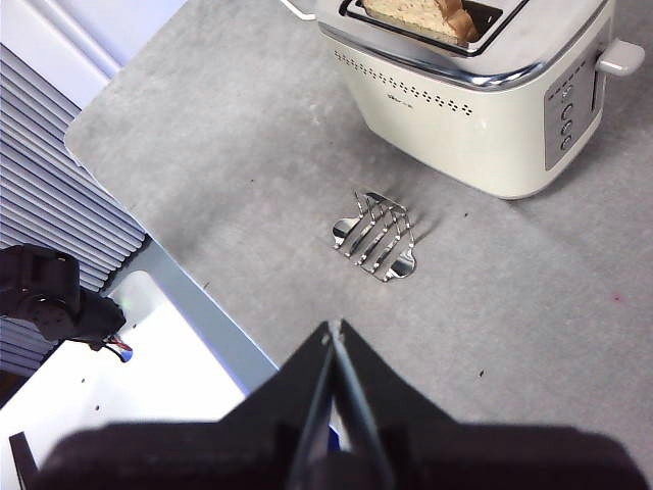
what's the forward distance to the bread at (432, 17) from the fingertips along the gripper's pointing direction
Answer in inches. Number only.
11.5
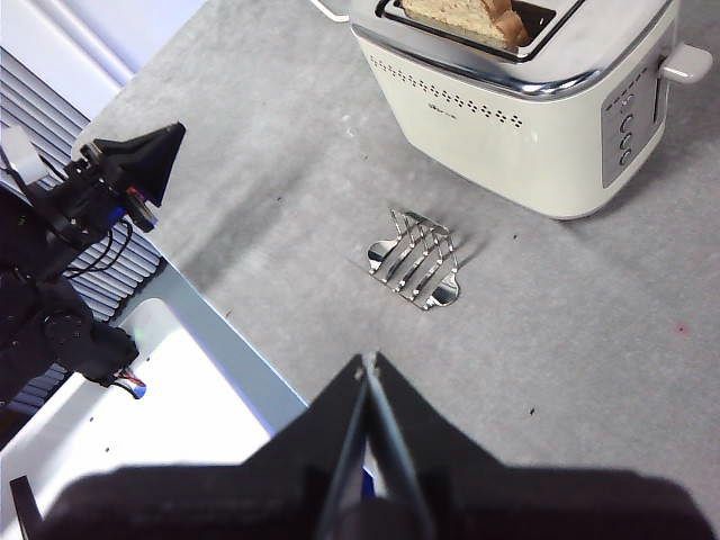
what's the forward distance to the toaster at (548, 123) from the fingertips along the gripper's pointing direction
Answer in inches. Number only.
10.2
